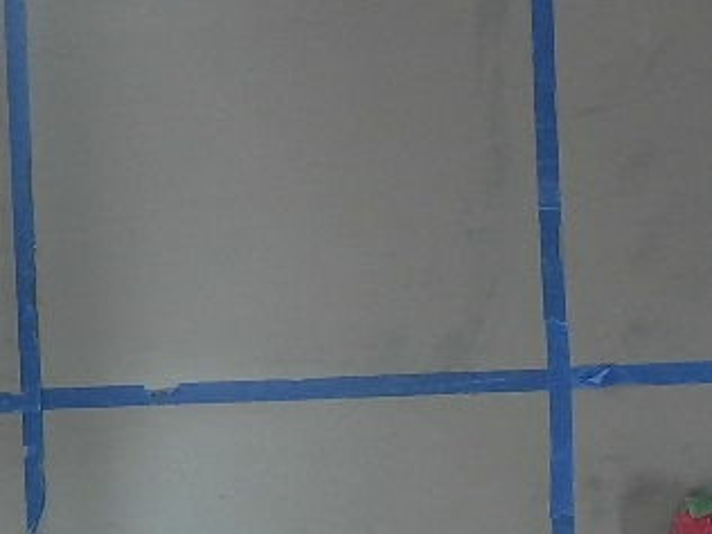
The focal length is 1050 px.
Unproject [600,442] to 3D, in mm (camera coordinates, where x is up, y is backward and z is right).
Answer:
(-79, -470, 109)

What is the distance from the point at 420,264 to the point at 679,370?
124mm

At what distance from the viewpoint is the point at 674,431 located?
469mm

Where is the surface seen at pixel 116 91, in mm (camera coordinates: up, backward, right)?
(81, -481, -110)

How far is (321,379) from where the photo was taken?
475 mm

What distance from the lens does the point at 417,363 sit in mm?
473

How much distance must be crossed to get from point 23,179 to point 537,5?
24.6 cm

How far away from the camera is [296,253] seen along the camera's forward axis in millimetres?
476

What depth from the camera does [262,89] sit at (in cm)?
47.8

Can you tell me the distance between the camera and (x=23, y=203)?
0.481m

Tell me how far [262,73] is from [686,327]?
22.1 cm

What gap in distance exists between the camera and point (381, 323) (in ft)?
1.555

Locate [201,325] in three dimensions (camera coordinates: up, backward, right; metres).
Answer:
(-0.027, -0.477, -0.071)

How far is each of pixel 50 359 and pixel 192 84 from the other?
5.62 inches

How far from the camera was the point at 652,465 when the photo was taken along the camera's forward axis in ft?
1.538

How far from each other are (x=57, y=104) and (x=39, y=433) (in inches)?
6.01

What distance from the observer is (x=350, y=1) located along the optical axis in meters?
0.477

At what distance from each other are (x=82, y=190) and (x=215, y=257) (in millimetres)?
69
